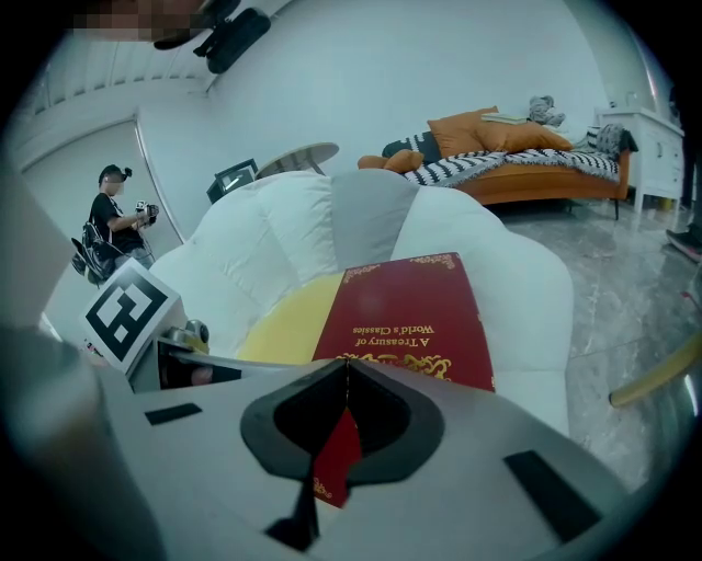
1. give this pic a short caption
red book on a puffy flower-shaped seat
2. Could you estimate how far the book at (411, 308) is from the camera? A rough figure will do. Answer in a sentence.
The book at (411, 308) sits 0.16 m from the camera.
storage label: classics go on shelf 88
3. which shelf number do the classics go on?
shelf 88
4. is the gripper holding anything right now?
it doesn't look like it's gripping anything, though a red book is right by its jaws.
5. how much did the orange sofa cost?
can't tell from a photo
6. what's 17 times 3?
51
